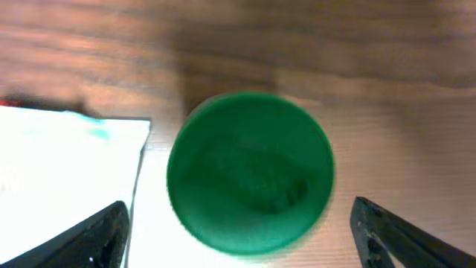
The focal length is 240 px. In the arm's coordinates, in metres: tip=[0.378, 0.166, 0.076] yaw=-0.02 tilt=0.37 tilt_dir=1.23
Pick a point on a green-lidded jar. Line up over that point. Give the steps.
Green-lidded jar: pixel (250, 170)
Where the gripper would land: (235, 221)
Gap right in the image ≈ 0.005 m
Gap up in the image ≈ 0.021 m
Image right, in the arm's axes = (cos(yaw), sin(yaw)) = (cos(-0.02), sin(-0.02)) = (1.000, -0.020)
Image up, in the arm's axes = (-sin(yaw), cos(yaw)) = (0.020, 1.000)
Move = gap right × image right + gap up × image up = 0.005 × (1.000, -0.020) + 0.021 × (0.020, 1.000) = (0.005, 0.021) m
Target = tip + move = (0.378, 0.166) + (0.005, 0.021) = (0.383, 0.187) m
Distance to move = √(0.005² + 0.021²) = 0.022 m
Lined up to begin with (within 0.02 m)? 0.022 ≥ 0.02, so no
